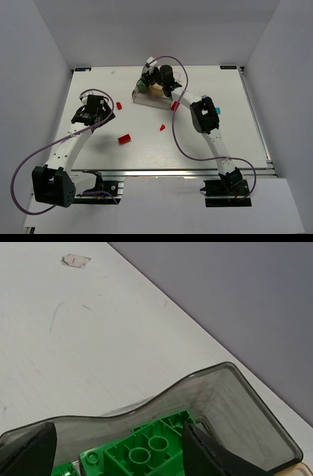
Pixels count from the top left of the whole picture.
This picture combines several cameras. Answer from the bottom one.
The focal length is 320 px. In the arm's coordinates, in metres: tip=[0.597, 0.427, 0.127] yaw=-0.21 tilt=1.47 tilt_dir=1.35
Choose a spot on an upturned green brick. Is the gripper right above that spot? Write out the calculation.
Upturned green brick: pixel (143, 459)
Spot straight below the gripper: (109, 466)
Error right in the picture ≈ 0.020 m
Error up in the picture ≈ 0.005 m
Picture right, in the arm's axes = (cos(yaw), sin(yaw)) = (cos(-0.21), sin(-0.21)) = (0.978, -0.208)
Picture up, in the arm's axes = (-sin(yaw), cos(yaw)) = (0.208, 0.978)
Move = error right × picture right + error up × picture up = 0.020 × (0.978, -0.208) + 0.005 × (0.208, 0.978) = (0.021, 0.001) m
Goal = tip + move = (0.597, 0.427) + (0.021, 0.001) = (0.618, 0.428) m
Length of the move = √(0.021² + 0.001²) = 0.021 m
Lined up (within 0.02 m)? 0.021 ≥ 0.02, so no
